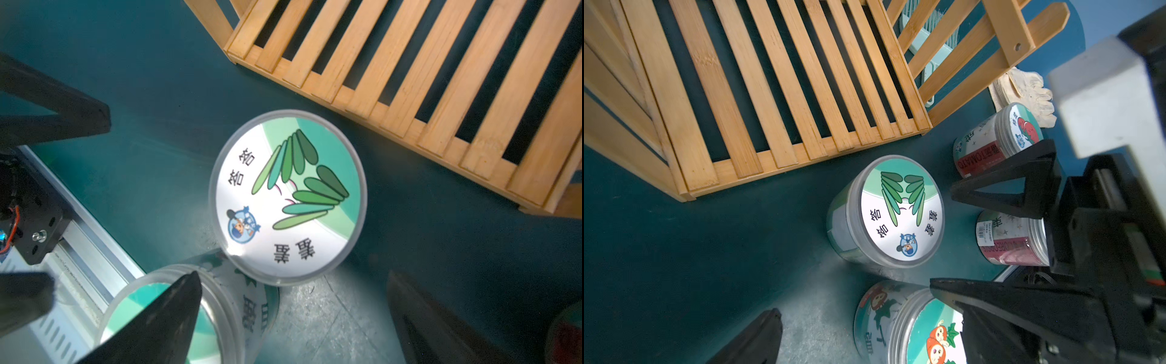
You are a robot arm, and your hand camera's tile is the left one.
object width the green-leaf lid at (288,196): 8.3 cm
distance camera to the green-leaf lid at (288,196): 10.6 cm
